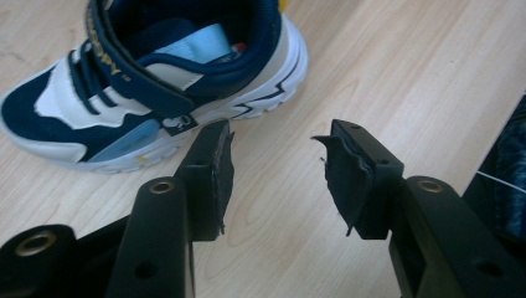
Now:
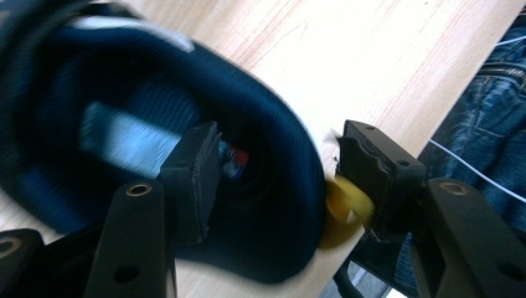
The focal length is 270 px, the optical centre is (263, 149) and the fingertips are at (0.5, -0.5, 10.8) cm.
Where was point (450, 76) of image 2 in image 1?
[488, 113]
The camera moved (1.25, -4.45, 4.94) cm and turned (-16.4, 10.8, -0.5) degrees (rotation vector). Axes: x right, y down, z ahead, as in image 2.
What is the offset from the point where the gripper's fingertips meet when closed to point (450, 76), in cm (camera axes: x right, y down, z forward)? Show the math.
In image 1: (488, 113)
Lens distortion: small
Without the rotation = (488, 113) rotated by (16.4, -10.8, 0.5) degrees = (426, 41)
Shift in y = 41 - 76 = -35 px
Pixels from centre = 41 - 149 = -108 px
Depth = (focal length * move down - pixels from centre * move ahead) / shift = (270 * (-4.45) - (-108) * 4.94) / (-35) = (-1201.5 - (-533.52)) / (-35) = -667.98 / (-35) = 19.1 cm
Right of the camera ≈ 13.5 cm
Down from the camera ≈ -5.2 cm
From the fingertips = (right, down, depth) - fingertips = (13.5, -5.2, 19.1) - (0.5, -0.5, 10.8) = (13.0, -4.7, 8.3) cm
If I closed now, would that point be between the fingertips? no
